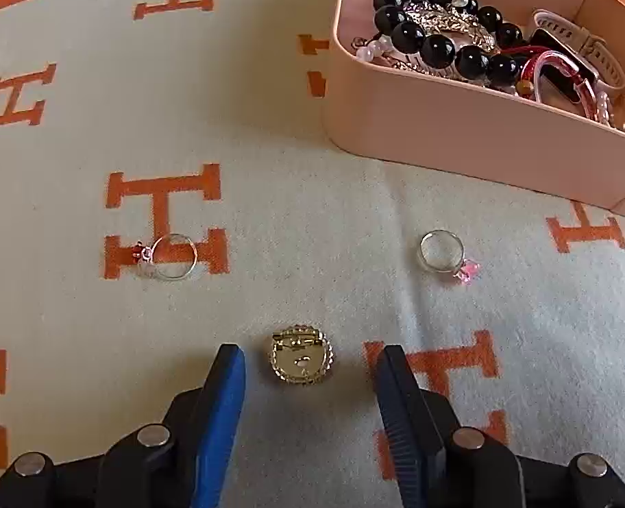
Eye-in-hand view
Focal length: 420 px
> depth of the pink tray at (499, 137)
about 0.136 m
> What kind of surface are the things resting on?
They are resting on a pale fabric printed with orange letter H shapes.
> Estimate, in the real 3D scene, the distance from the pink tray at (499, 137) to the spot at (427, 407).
about 0.098 m
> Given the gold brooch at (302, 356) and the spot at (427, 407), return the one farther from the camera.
the gold brooch at (302, 356)
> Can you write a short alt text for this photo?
A robot gripper points toward small pieces of jewelry laid out on a cloth, with a container of accessories nearby.
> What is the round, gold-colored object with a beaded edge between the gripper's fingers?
It looks like a brooch lying face down, with its pin side showing.
